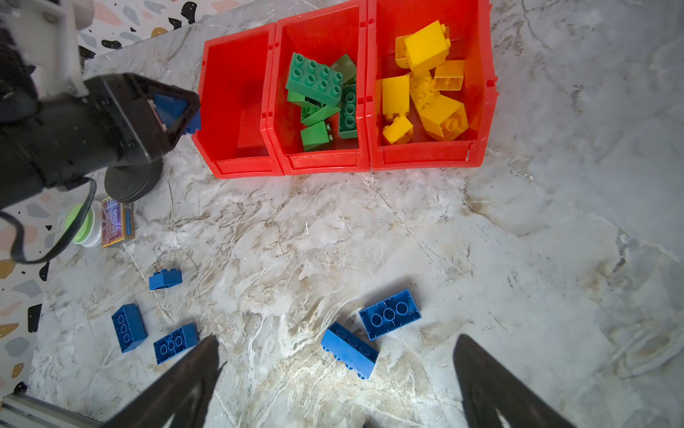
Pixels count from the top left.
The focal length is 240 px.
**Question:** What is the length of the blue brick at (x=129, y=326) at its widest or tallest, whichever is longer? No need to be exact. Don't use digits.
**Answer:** seven centimetres

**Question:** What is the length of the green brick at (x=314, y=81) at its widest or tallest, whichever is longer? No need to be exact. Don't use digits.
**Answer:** six centimetres

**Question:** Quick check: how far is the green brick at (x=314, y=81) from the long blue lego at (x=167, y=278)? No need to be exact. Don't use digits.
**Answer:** thirty-five centimetres

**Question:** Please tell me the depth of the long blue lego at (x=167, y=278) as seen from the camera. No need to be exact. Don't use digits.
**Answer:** thirty-eight centimetres

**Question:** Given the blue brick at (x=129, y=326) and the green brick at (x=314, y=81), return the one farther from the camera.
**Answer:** the blue brick

